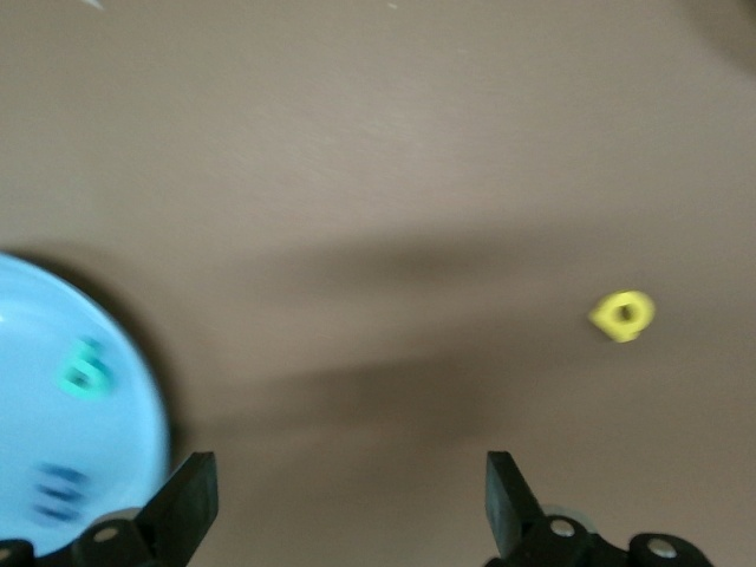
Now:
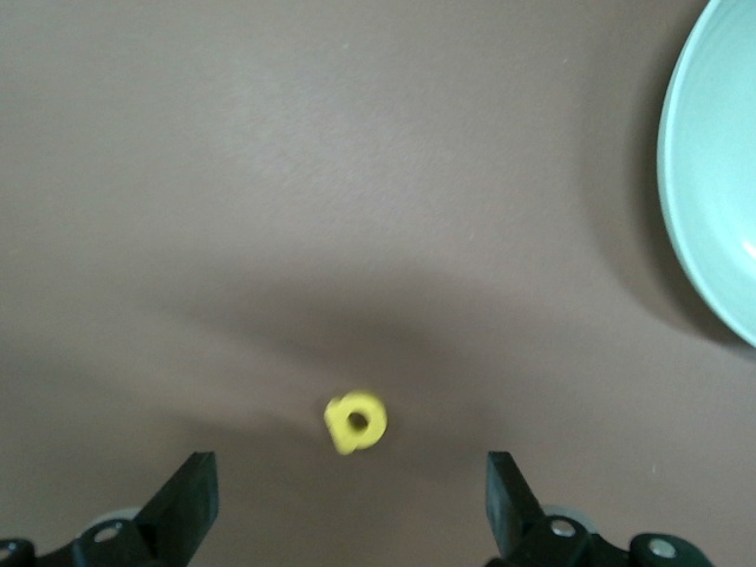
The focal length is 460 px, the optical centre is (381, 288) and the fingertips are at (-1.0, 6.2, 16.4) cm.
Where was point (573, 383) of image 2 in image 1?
out of view
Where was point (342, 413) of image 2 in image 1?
[606, 311]
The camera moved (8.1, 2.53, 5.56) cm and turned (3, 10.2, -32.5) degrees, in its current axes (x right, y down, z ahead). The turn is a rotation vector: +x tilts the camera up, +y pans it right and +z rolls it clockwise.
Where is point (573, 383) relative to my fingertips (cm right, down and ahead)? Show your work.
In image 1: out of view, so can't triangulate
Depth by eye ≈ 22.0 cm
Right of the camera = (x − centre x) × depth / focal length = (573 − 381) × 22.0 / 460 = 9.2 cm
Down from the camera = (y − centre y) × depth / focal length = (383 − 288) × 22.0 / 460 = 4.5 cm
From the fingertips = (right, down, depth) − fingertips = (9.2, 4.5, 22.0) − (-1.0, 6.2, 16.4) = (10.2, -1.7, 5.6) cm
Would the fingertips close on that exact spot? no
